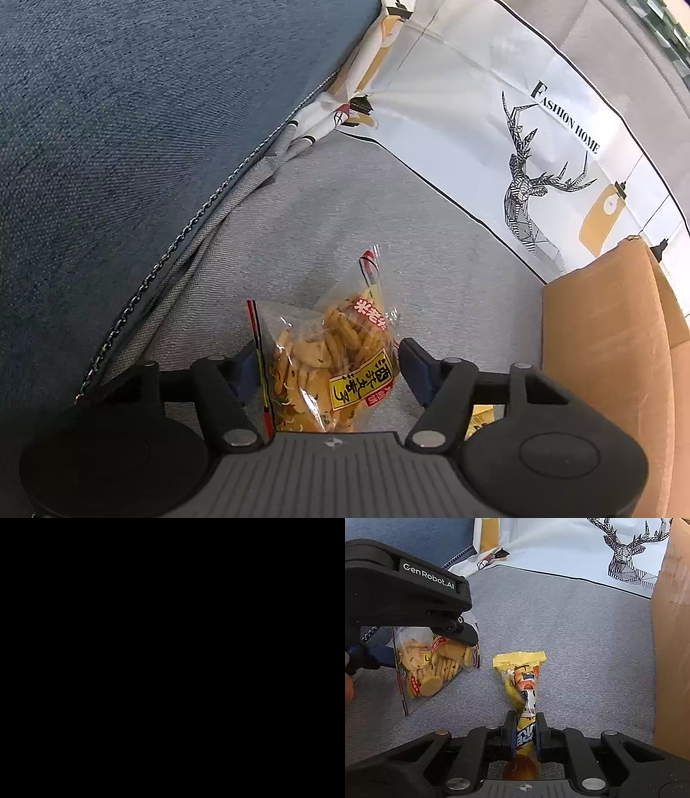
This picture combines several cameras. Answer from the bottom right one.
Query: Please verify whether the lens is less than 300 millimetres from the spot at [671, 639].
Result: Yes
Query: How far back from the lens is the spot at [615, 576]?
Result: About 323 millimetres
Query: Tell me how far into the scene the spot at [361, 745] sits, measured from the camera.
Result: About 163 millimetres
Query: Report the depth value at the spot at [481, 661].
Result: About 223 millimetres
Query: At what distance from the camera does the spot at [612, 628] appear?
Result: About 242 millimetres
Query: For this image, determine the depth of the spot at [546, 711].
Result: About 182 millimetres
